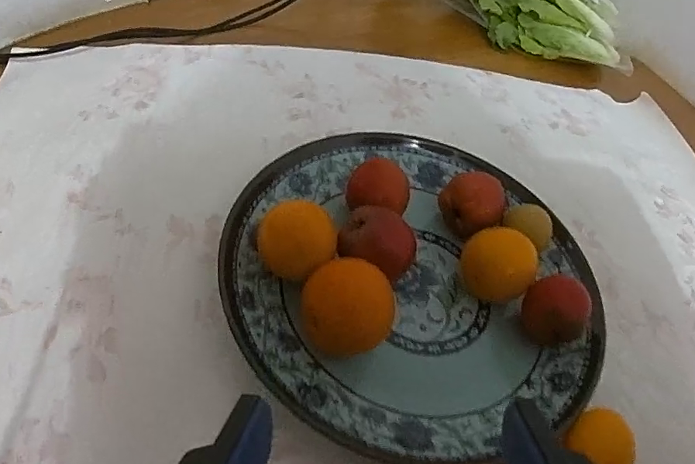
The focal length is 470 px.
For a two-finger grasp, how wide is the orange seen at 345,297? -> 0.033 m
